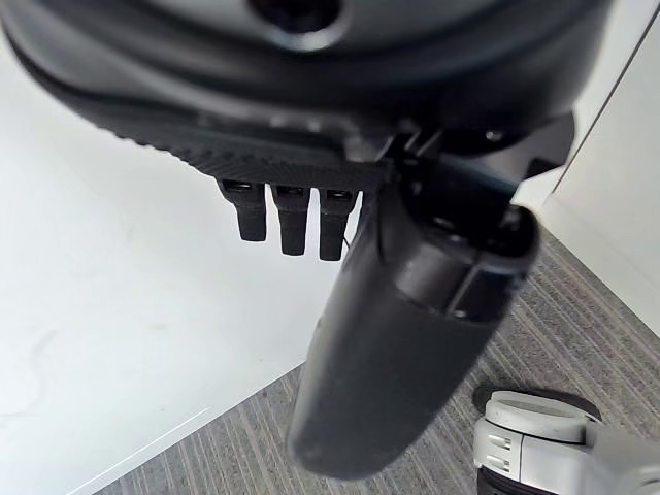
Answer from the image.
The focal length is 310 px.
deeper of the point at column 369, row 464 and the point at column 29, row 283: point at column 29, row 283
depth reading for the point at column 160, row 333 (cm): 32.7
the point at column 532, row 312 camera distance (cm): 59.8
